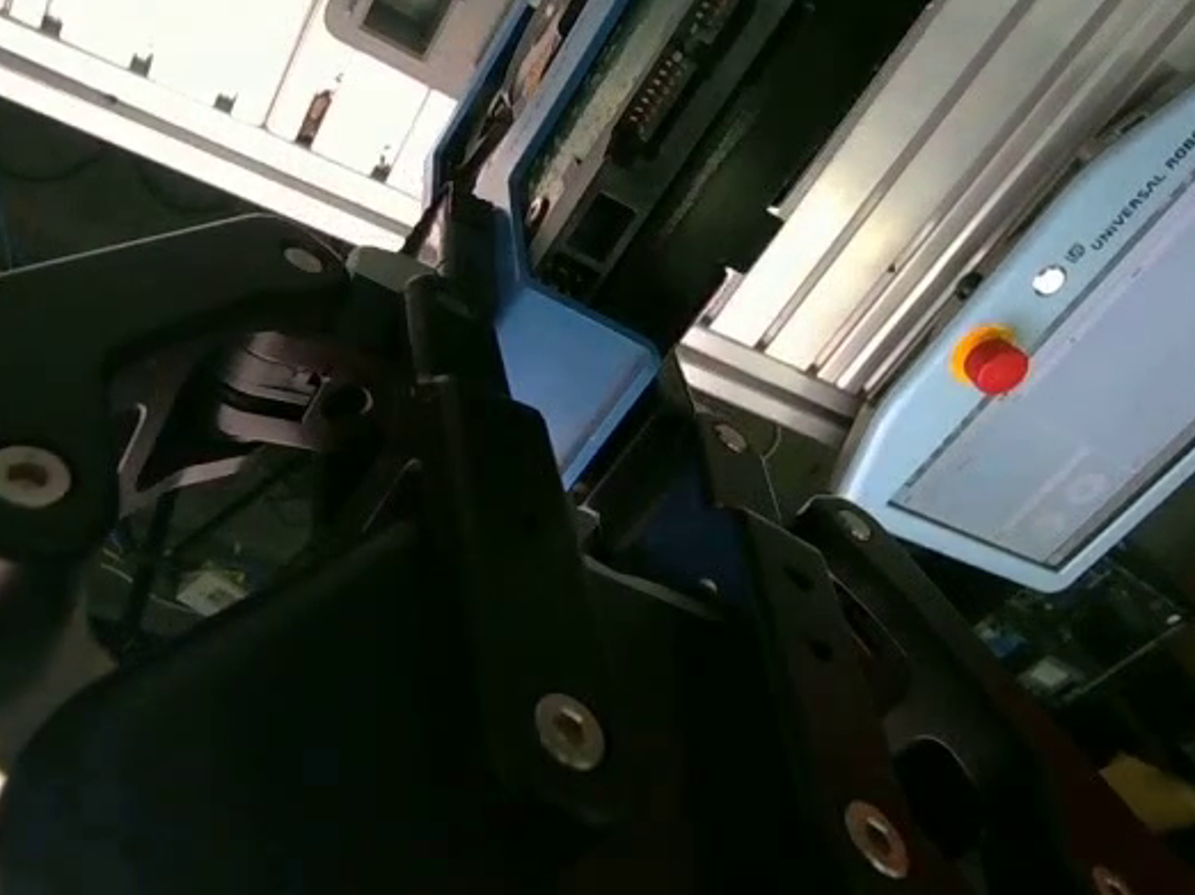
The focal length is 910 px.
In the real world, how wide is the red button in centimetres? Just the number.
2.8
